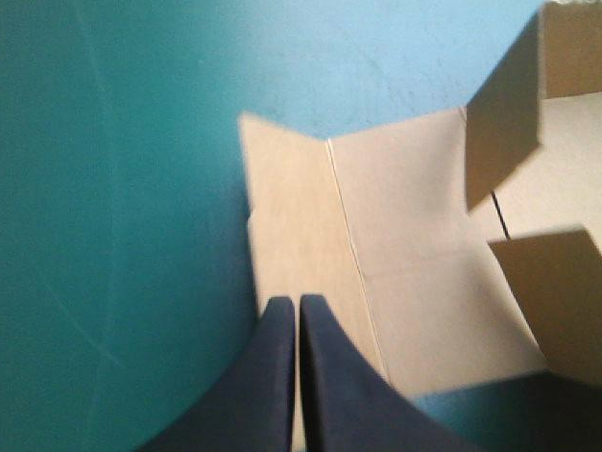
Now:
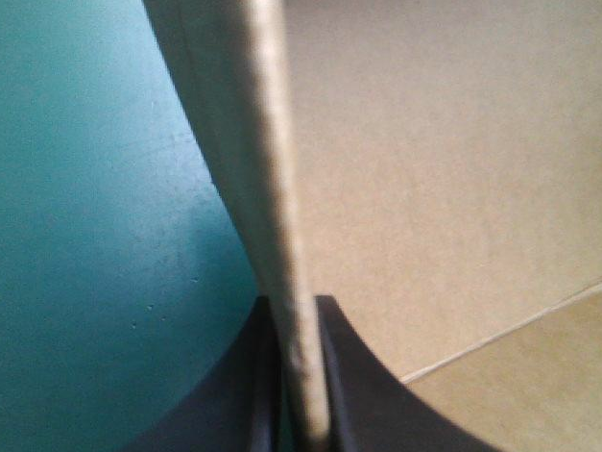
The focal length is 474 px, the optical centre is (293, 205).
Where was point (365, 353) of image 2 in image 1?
on the gripper
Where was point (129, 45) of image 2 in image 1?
[364, 73]
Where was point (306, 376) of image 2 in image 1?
moved
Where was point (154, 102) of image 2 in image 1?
[380, 120]
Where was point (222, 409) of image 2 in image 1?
on the gripper
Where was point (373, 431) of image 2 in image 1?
on the gripper
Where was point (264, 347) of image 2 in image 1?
on the gripper
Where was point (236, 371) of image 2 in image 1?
on the gripper
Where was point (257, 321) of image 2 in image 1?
on the gripper
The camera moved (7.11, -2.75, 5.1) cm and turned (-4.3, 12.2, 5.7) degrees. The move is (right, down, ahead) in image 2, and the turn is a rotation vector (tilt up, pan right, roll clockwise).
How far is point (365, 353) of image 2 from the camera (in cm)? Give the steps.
Match in image 1: it moves with the camera, so can't triangulate
Depth by eye ~ 8.8 cm
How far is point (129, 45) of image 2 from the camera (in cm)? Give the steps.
Match in image 1: (364, 73)
Lens distortion: small
Corrected for the turn = (364, 73) rotated by (4.3, -12.2, -5.7) degrees = (248, 33)
Shift in x = 248 - 129 = 119 px
Pixels from centre = 248 - 293 = -45 px
Depth = (focal length * move right - pixels from centre * move ahead) / shift = (474 * 7.11 - (-45) * 5.1) / 119 = (3370.14 - (-229.5)) / 119 = 3599.64 / 119 = 30.2 cm
